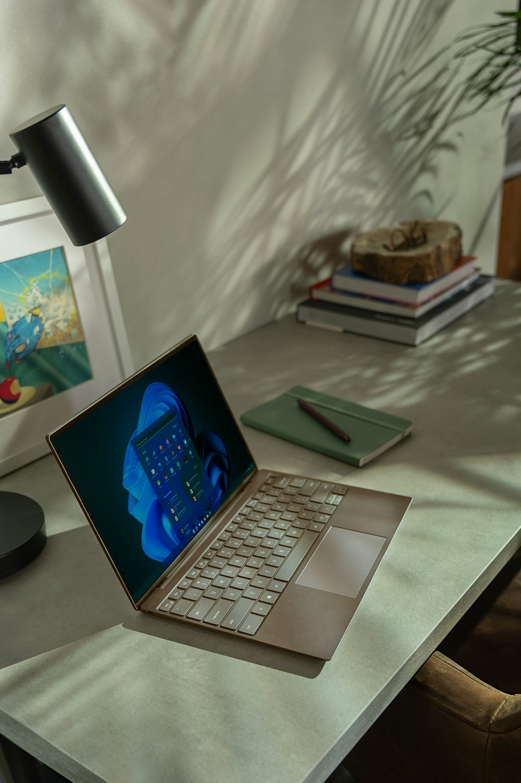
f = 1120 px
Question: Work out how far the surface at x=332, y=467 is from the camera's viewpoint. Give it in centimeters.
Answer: approximately 130.5 cm

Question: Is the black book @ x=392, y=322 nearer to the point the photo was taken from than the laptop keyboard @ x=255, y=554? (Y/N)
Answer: N

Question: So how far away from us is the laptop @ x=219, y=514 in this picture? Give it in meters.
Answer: approximately 1.215 m

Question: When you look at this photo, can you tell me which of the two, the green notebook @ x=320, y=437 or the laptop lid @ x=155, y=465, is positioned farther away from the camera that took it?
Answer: the green notebook

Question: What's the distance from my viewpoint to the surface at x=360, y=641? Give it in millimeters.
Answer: approximately 1045 mm

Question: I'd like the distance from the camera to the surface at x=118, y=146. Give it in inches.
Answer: approximately 56.4 in

